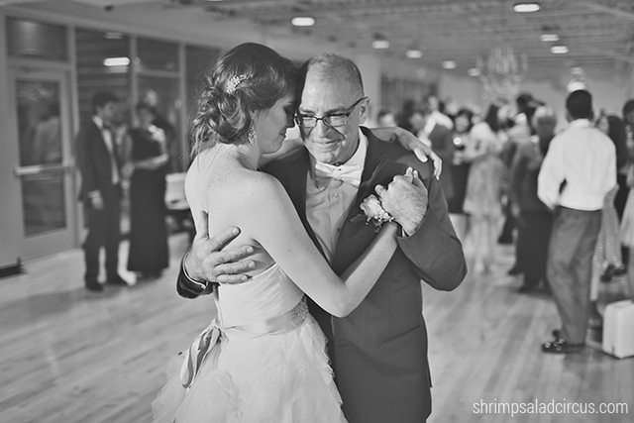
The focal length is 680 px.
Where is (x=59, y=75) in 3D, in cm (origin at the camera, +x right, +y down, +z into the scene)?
(-298, -157, 789)

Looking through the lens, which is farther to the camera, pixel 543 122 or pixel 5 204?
pixel 5 204

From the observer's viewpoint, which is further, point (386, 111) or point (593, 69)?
point (593, 69)

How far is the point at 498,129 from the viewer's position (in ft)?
25.9

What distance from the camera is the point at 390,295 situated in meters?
1.80

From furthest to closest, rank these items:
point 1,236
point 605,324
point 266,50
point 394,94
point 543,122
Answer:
point 394,94
point 1,236
point 543,122
point 605,324
point 266,50

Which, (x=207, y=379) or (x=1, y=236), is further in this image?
(x=1, y=236)

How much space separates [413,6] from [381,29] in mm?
3387

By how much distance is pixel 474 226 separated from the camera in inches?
278

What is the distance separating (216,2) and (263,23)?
251 centimetres

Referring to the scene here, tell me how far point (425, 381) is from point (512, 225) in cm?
730

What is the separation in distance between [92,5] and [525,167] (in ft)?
16.9

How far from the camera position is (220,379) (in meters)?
1.74

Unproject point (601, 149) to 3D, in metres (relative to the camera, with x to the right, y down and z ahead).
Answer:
(1.84, -0.40, 4.40)

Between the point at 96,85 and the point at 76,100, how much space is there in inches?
22.3

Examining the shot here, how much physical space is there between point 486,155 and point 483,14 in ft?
10.4

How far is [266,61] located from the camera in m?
1.64

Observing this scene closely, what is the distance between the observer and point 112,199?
20.9 ft

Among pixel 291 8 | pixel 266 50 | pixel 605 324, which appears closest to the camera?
pixel 266 50

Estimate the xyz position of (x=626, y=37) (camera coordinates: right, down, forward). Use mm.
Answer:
(5595, -3151, 12305)

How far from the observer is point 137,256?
22.0 ft

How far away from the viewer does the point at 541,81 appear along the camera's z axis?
94.8 feet

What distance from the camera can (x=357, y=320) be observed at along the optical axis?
1.80 metres
